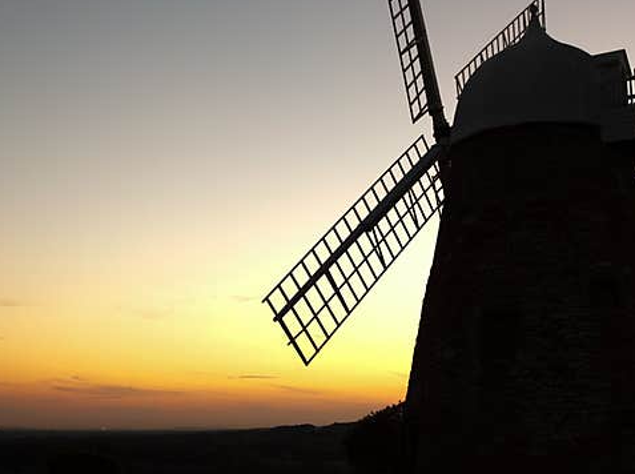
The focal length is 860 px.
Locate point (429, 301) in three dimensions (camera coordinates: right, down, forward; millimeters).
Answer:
(2621, 1495, 20163)

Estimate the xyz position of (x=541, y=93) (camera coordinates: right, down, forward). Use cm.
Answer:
(508, -326, 1951)

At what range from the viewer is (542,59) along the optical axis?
65.4 ft

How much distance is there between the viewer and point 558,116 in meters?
19.3

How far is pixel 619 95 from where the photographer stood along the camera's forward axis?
759 inches

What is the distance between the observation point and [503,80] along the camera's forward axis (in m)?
20.0

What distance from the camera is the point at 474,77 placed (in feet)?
68.4

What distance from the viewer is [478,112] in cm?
2016

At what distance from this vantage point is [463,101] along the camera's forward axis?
2085cm

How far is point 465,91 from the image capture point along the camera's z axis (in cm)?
2100

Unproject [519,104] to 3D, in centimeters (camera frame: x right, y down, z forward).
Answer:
(461, -303, 1957)

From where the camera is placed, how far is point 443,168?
2312 centimetres
